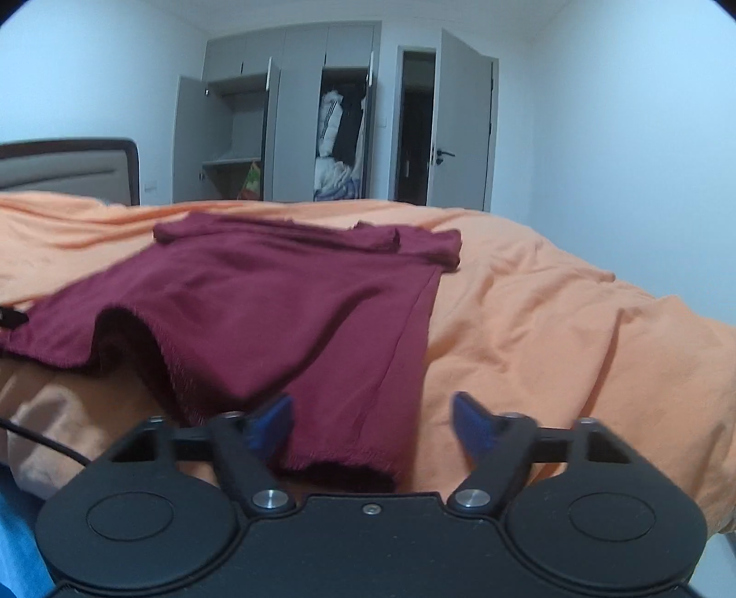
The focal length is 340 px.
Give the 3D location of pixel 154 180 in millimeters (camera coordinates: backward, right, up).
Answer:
(-2366, -1932, 1209)

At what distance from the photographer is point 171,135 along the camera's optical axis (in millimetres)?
2415

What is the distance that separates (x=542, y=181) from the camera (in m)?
2.509

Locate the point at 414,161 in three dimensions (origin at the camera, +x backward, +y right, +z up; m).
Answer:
(-2.956, 0.368, 1.474)

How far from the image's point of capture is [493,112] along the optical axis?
2581mm

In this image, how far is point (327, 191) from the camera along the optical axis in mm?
2963

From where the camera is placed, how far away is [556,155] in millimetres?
2211

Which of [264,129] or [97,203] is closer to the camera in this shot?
[97,203]

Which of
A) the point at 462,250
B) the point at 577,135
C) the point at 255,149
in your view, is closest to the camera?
the point at 462,250

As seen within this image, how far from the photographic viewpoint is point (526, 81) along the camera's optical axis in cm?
241.9

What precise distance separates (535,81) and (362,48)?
164.0 cm

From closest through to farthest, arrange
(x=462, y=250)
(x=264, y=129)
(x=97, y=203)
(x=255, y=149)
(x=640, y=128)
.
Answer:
(x=462, y=250), (x=97, y=203), (x=640, y=128), (x=264, y=129), (x=255, y=149)

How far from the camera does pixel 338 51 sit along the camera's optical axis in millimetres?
2459

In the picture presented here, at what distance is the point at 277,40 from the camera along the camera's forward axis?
2.423 metres

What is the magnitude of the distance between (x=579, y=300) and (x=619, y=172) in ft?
6.155

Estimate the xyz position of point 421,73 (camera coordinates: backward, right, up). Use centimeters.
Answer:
(-263.3, 44.5, 234.0)

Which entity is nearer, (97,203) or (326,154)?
(97,203)

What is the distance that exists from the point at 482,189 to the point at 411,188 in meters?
0.674

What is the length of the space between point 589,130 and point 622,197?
0.599m

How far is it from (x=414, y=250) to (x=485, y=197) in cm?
286.7

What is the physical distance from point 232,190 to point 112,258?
3.750m

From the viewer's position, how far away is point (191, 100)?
251.2 cm

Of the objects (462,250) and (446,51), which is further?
(446,51)
